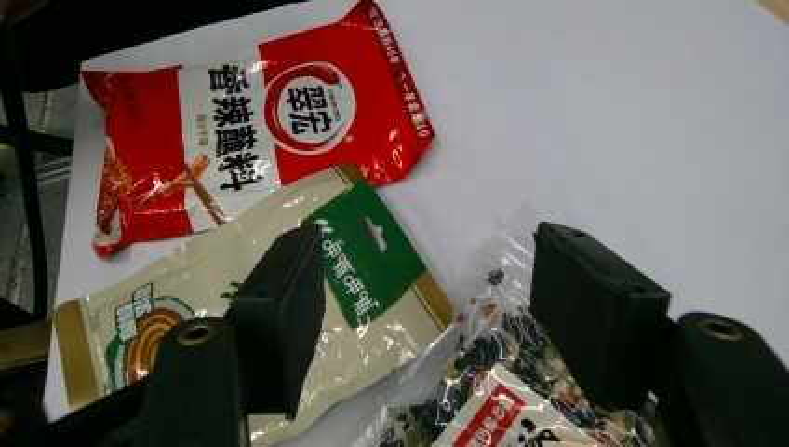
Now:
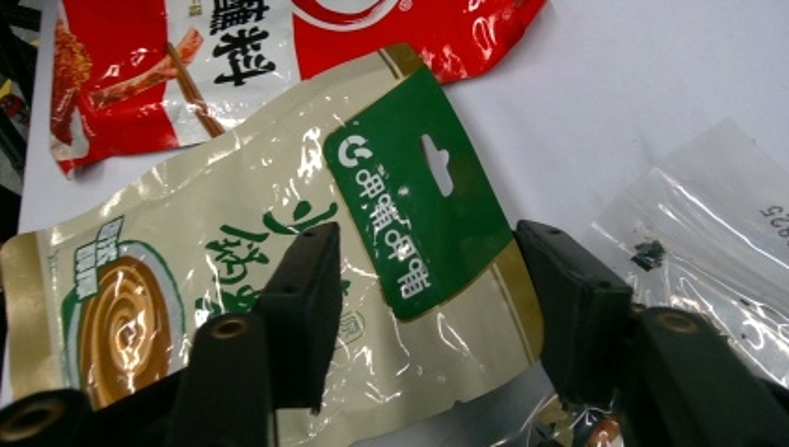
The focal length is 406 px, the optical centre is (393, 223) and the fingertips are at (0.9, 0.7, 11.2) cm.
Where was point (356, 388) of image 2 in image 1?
[329, 376]
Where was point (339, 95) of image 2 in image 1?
[309, 195]
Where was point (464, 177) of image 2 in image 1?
[393, 241]
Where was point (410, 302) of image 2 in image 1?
[362, 317]
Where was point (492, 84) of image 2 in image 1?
[405, 186]
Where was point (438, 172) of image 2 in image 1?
[376, 239]
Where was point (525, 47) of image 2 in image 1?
[423, 164]
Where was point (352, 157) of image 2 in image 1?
[320, 233]
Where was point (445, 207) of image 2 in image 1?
[382, 259]
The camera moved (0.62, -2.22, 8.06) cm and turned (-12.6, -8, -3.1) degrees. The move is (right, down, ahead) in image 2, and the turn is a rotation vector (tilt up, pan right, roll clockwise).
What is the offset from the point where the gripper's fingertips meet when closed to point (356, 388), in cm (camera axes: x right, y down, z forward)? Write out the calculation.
In image 1: (329, 376)
Lens distortion: small
Without the rotation = (329, 376) rotated by (12.6, 8, 3.1) degrees = (383, 277)
Parallax in y = 277 - 388 = -111 px
Pixels from centre = 277 - 223 = 54 px
Depth = (focal length * move down - pixels from centre * move ahead) / parallax = (406 * (-2.22) - 54 * 8.06) / (-111) = (-901.32 - 435.24) / (-111) = -1336.56 / (-111) = 12.0 cm
Right of the camera = (x - centre x) * depth / focal length = (356 - 393) * 12.0 / 406 = -1.1 cm
Down from the camera = (y - centre y) * depth / focal length = (388 - 223) * 12.0 / 406 = 4.9 cm
From the fingertips = (right, down, depth) - fingertips = (-1.1, 4.9, 12.0) - (0.9, 0.7, 11.2) = (-2.0, 4.2, 0.8) cm
Between the fingers? no
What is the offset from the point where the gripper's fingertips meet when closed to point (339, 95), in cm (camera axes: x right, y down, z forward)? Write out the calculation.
In image 1: (309, 195)
Lens distortion: small
Without the rotation = (309, 195) rotated by (12.6, 8, 3.1) degrees = (369, 101)
Parallax in x = 369 - 339 = 30 px
Pixels from centre = 369 - 393 = -24 px
Depth = (focal length * move right - pixels from centre * move ahead) / parallax = (406 * 0.62 - (-24) * 8.06) / 30 = (251.72 - (-193.44)) / 30 = 445.16 / 30 = 14.8 cm
Right of the camera = (x - centre x) * depth / focal length = (339 - 393) * 14.8 / 406 = -2.0 cm
Down from the camera = (y - centre y) * depth / focal length = (95 - 223) * 14.8 / 406 = -4.7 cm
From the fingertips = (right, down, depth) - fingertips = (-2.0, -4.7, 14.8) - (0.9, 0.7, 11.2) = (-2.9, -5.4, 3.6) cm
Between the fingers? no
